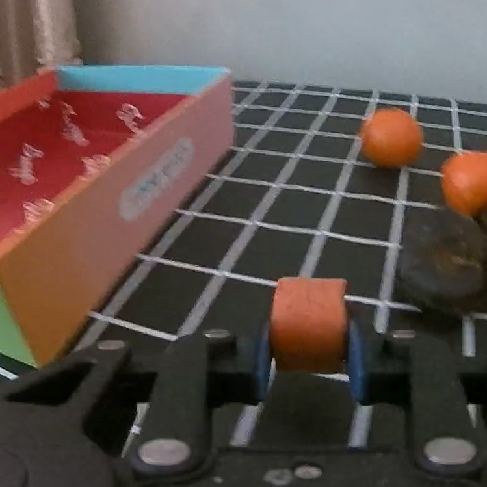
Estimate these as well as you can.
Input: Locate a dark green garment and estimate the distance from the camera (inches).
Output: I can't spot any dark green garment.
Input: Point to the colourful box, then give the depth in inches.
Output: (59, 277), 6.5 inches
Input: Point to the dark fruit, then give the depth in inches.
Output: (443, 261), 7.7 inches
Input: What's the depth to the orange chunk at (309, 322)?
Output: About 4.5 inches
